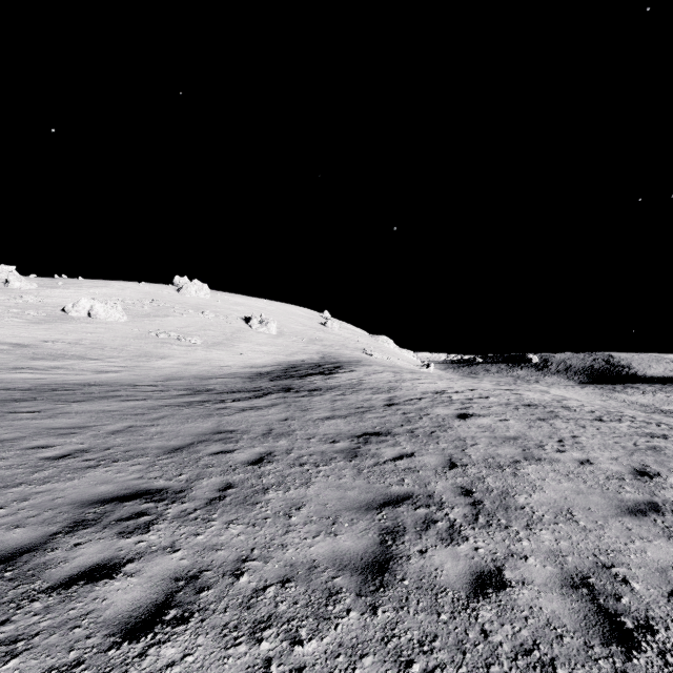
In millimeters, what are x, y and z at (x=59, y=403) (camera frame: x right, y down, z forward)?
(-10544, 2541, 12805)

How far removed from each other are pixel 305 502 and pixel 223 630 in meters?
2.49

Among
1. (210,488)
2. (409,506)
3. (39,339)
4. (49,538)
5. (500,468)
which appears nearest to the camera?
(49,538)

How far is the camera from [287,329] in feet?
226

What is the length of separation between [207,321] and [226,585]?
58.7m

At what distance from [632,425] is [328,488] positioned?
45.7ft

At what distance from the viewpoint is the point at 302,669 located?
2535 mm

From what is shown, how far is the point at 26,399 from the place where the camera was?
522 inches

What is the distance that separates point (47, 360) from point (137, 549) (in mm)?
31263

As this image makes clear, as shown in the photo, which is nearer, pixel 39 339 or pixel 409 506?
pixel 409 506

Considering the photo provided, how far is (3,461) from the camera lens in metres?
6.67

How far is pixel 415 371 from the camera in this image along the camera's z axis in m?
33.5

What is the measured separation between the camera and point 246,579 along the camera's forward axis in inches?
137

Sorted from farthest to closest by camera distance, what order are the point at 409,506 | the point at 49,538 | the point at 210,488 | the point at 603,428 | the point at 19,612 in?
the point at 603,428
the point at 210,488
the point at 409,506
the point at 49,538
the point at 19,612

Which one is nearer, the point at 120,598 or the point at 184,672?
the point at 184,672

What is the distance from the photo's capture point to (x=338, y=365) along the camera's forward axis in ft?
120

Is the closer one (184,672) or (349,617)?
(184,672)

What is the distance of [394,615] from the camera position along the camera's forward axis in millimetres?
3070

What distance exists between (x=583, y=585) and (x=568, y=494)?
2628 mm

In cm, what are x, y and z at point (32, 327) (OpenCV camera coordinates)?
(-3294, -97, 3641)

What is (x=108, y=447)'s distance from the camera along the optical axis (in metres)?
7.82

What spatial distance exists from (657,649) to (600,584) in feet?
2.61

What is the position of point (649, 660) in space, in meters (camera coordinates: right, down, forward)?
(2.48, 2.58, 2.67)
